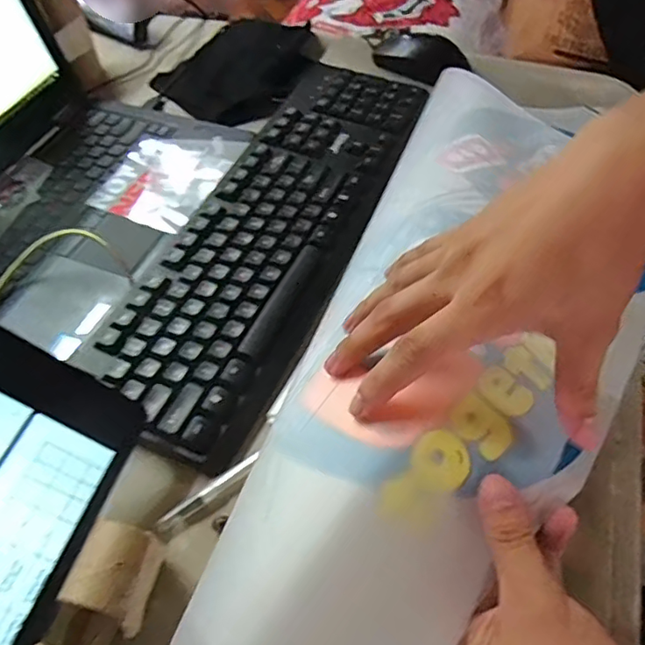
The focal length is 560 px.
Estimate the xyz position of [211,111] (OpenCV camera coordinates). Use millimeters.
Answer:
(-118, -224, 590)

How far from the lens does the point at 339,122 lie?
540 mm

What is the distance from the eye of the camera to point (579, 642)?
220 mm

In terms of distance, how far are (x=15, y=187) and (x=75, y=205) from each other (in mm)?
67

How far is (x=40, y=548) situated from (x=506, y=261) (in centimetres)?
27.6

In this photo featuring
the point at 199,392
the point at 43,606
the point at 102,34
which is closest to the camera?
the point at 43,606

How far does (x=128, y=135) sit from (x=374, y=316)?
40.7 cm

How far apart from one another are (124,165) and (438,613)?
18.72 inches

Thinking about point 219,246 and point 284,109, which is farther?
point 284,109

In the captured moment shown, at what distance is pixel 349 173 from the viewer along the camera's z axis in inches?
19.66

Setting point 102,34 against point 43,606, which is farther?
point 102,34

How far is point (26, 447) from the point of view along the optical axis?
1.001 ft

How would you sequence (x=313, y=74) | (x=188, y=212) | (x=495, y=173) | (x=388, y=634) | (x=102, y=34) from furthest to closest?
(x=102, y=34)
(x=313, y=74)
(x=188, y=212)
(x=495, y=173)
(x=388, y=634)

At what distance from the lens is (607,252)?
23.5cm

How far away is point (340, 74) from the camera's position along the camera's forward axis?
580 mm

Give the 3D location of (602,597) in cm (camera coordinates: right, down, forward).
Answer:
(15.2, 14.9, 30.2)

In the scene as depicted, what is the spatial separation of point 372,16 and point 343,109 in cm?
39.4

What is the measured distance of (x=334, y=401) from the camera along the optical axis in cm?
29.5

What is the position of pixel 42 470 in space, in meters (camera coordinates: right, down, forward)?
(-0.154, 0.081, 0.305)

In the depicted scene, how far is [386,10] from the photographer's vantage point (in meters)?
0.844

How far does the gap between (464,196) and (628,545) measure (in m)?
0.246

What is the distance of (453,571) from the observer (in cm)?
24.2

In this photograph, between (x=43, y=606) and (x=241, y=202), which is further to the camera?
(x=241, y=202)
